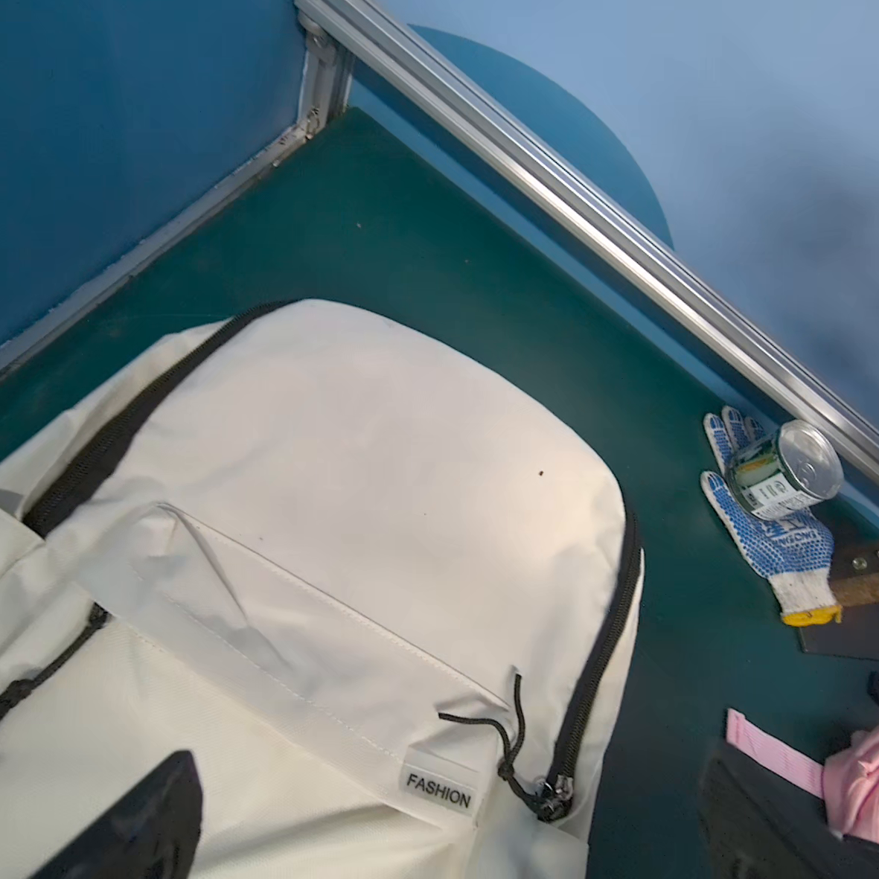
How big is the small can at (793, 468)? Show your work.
Real span ~ 9.4 cm
Edge pixels: (738, 501), (832, 446)
Apparent span = sqrt((832 - 738)**2 + (501 - 446)**2) = 109 px
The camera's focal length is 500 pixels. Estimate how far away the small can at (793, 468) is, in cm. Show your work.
Distance from the camera = focal length * real span / apparent span = 500 * 9.4 / 109 = 43.1 cm
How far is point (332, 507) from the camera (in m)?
0.307
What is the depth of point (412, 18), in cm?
42.5
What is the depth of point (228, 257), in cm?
36.0
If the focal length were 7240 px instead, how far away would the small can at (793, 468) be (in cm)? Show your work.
Distance from the camera = focal length * real span / apparent span = 7240 * 9.4 / 109 = 624.4 cm
